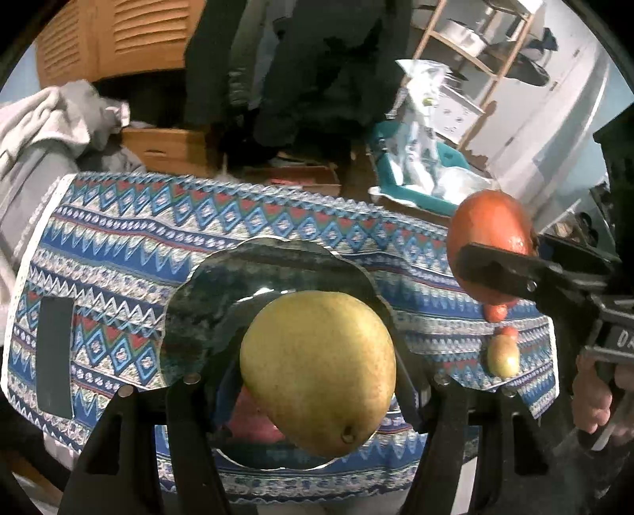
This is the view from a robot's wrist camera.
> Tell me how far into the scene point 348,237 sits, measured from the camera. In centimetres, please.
34.4
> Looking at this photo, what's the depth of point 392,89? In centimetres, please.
39.3
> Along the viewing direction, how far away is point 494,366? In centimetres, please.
29.9
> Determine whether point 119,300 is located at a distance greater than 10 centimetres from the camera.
yes
